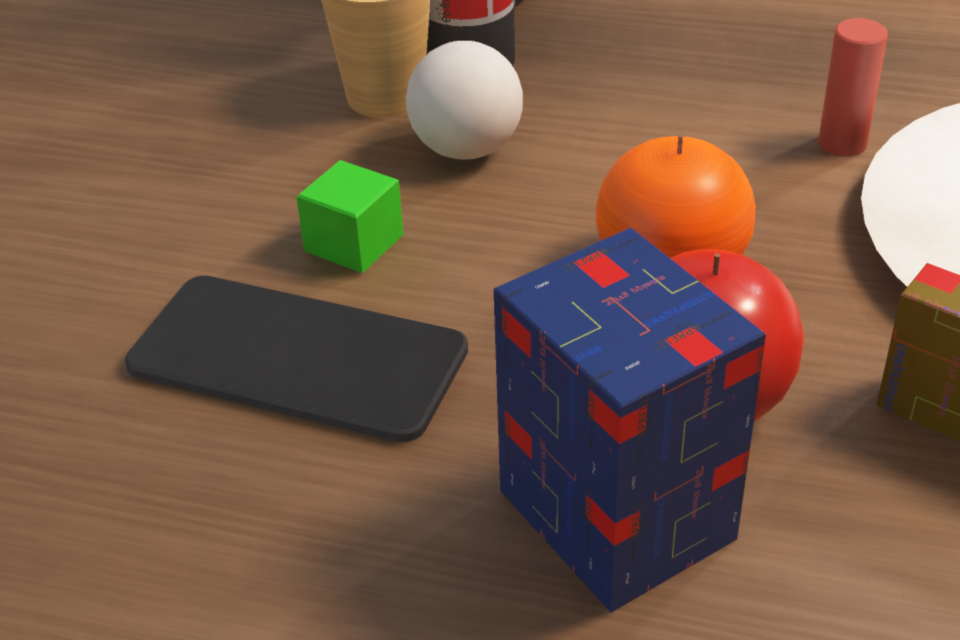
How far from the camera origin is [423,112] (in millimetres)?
752

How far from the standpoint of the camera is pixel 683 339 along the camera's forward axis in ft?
1.608

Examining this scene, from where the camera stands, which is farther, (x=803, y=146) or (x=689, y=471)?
(x=803, y=146)

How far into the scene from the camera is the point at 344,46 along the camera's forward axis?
79.5 centimetres

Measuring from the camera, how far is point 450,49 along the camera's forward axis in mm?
753

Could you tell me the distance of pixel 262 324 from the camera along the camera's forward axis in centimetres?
67.0

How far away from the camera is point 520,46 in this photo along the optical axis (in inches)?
34.85

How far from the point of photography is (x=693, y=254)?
1.959ft

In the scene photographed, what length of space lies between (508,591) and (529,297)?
0.126 meters

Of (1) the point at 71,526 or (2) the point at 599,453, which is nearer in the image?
(2) the point at 599,453

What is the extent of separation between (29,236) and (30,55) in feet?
0.674

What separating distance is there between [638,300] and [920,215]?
275 mm

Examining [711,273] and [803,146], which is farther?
[803,146]

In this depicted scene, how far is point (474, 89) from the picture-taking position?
0.741m

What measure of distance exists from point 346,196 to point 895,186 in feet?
0.966

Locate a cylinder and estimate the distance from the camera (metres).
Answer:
(852, 86), 0.747 metres

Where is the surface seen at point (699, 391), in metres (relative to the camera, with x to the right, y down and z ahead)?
(0.079, 0.026, 0.488)

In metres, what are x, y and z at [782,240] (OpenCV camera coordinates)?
(0.161, -0.042, 0.721)

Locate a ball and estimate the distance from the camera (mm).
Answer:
(464,100), 741 mm
